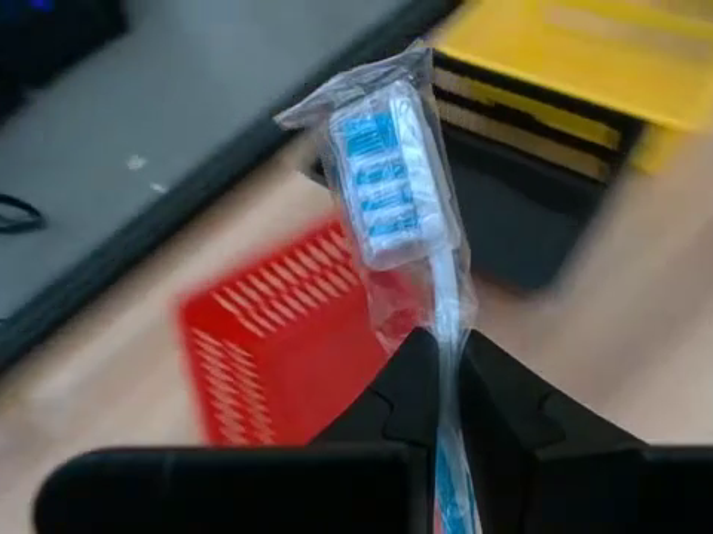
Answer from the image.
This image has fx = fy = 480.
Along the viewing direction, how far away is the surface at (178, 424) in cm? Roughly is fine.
28
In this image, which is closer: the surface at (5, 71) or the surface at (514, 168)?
surface at (514, 168)
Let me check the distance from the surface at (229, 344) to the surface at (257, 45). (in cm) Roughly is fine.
177
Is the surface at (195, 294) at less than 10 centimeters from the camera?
no
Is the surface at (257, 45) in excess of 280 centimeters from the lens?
no
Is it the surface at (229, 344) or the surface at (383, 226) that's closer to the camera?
surface at (383, 226)
